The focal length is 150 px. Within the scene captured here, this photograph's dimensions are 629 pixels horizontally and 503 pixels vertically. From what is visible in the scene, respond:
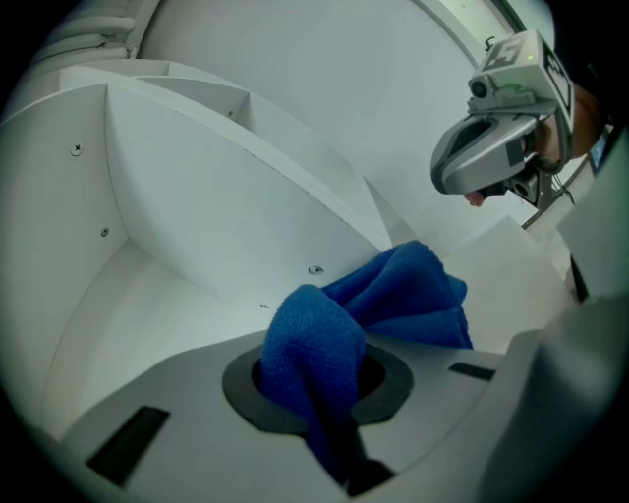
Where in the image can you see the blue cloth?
(394, 301)

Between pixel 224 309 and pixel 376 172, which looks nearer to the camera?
pixel 224 309

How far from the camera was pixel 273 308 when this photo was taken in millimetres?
217

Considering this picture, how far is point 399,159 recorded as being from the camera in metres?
0.31

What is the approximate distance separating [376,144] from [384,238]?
0.31 metres

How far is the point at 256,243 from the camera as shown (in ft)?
0.40

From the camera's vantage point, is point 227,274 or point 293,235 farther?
point 227,274

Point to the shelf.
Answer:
(128, 305)

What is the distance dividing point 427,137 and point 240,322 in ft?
1.92

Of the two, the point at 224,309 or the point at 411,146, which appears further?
the point at 411,146

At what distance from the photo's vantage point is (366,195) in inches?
8.42

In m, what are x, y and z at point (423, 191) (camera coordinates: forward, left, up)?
(0.354, -0.312, 0.172)

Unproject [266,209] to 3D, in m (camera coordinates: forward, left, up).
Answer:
(0.097, 0.033, 0.028)

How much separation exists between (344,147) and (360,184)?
0.13 m

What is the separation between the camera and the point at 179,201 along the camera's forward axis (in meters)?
0.10

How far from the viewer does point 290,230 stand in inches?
4.23

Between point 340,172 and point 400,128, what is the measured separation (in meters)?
0.19

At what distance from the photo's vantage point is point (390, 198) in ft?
1.24

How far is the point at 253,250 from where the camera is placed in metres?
0.13
